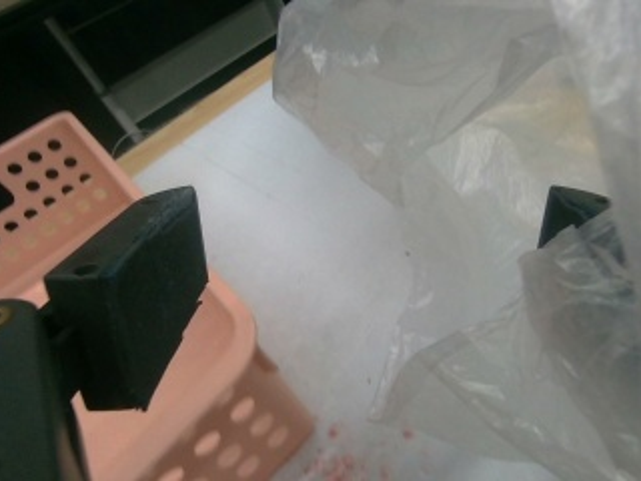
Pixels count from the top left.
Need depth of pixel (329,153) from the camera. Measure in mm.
327 millimetres
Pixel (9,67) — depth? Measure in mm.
1383 millimetres
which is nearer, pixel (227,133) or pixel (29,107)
Pixel (227,133)
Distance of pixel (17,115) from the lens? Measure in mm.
1475 millimetres
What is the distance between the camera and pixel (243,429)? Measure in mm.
155 millimetres
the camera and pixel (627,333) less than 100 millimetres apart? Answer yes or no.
Yes
